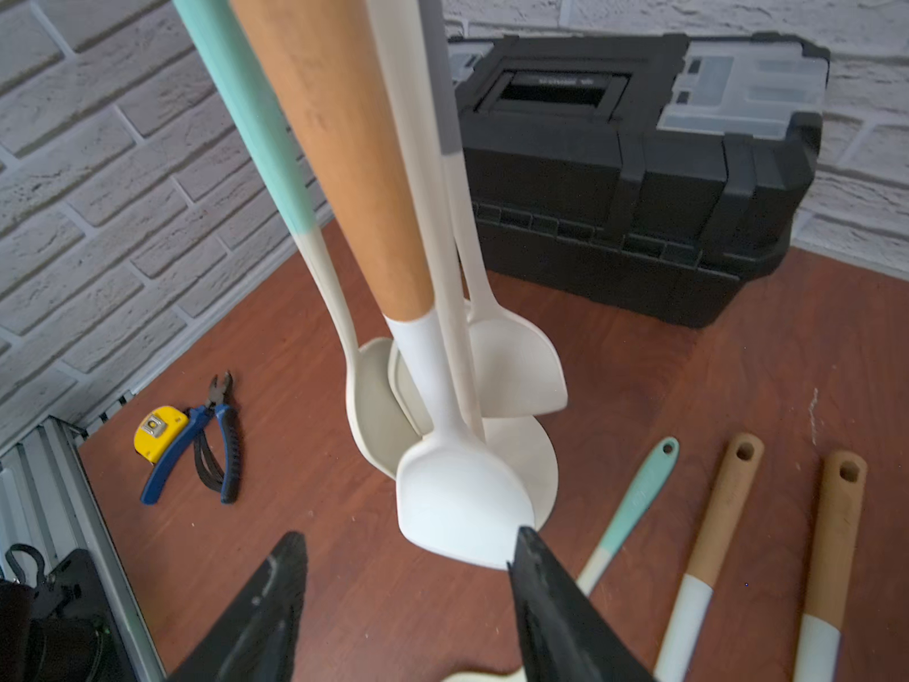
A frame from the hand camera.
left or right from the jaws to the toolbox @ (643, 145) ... right
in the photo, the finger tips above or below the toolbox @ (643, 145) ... below
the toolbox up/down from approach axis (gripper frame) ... 3.1 inches up
